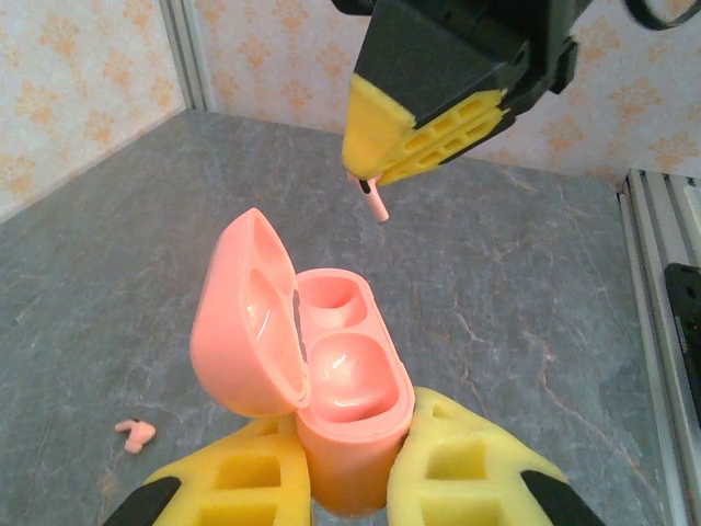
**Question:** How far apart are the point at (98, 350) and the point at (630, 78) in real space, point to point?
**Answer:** around 68.5 cm

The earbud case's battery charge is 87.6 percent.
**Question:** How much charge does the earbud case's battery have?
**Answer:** The earbud case's battery is at 87.6 percent.

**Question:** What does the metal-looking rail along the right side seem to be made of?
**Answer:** Aluminium, by the look of it

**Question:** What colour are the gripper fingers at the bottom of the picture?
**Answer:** Yellow with black

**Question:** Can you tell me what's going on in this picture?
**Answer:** Yellow gripper fingers hold an open pink earbud case above a grey marbled surface while another gripper holds a pink earbud near it and a second earbud lies on the surface.

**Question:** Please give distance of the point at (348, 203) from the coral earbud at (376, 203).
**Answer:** around 36.2 cm

